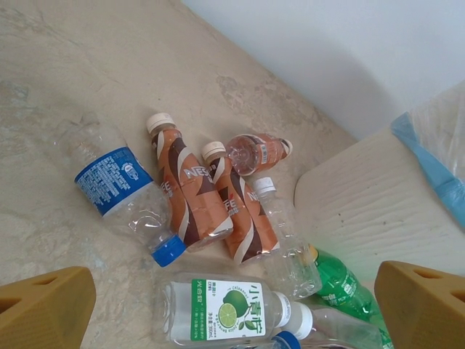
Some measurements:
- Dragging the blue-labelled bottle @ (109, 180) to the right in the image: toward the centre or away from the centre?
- toward the centre
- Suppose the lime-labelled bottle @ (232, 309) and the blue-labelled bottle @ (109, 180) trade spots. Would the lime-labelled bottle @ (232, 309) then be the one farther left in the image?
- yes
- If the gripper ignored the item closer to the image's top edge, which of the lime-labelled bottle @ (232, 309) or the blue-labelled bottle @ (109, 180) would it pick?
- the lime-labelled bottle
